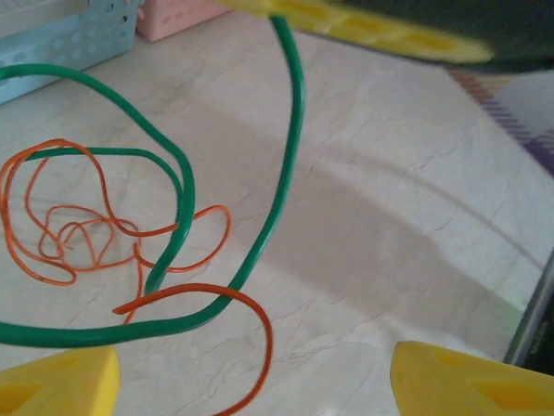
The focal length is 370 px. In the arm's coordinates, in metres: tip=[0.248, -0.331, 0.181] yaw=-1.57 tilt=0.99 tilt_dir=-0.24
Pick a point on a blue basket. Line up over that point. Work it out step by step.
Blue basket: pixel (76, 34)
Spot straight below the gripper: (165, 395)
Offset right in the image ≈ -0.097 m
Offset up in the image ≈ 0.233 m
Image right, in the arm's axes = (cos(yaw), sin(yaw)) = (cos(-1.57), sin(-1.57)) = (0.001, -1.000)
Image up, in the arm's axes = (-sin(yaw), cos(yaw)) = (1.000, 0.001)
Move = offset right * image right + offset up * image up = -0.097 * (0.001, -1.000) + 0.233 * (1.000, 0.001) = (0.233, 0.097) m
Target = tip + move = (0.248, -0.331) + (0.233, 0.097) = (0.481, -0.234) m
Length of the move = sqrt(0.233^2 + 0.097^2) = 0.252 m
Lined up already (within 0.02 m)? 0.252 >= 0.02, so no
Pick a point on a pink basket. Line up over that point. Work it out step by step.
Pink basket: pixel (161, 18)
Spot straight below the gripper: (165, 395)
Offset right in the image ≈ -0.042 m
Offset up in the image ≈ 0.296 m
Image right, in the arm's axes = (cos(yaw), sin(yaw)) = (cos(-1.57), sin(-1.57)) = (0.001, -1.000)
Image up, in the arm's axes = (-sin(yaw), cos(yaw)) = (1.000, 0.001)
Move = offset right * image right + offset up * image up = -0.042 * (0.001, -1.000) + 0.296 * (1.000, 0.001) = (0.296, 0.042) m
Target = tip + move = (0.248, -0.331) + (0.296, 0.042) = (0.544, -0.289) m
Length of the move = sqrt(0.296^2 + 0.042^2) = 0.299 m
Lined up already (within 0.02 m)? 0.299 >= 0.02, so no
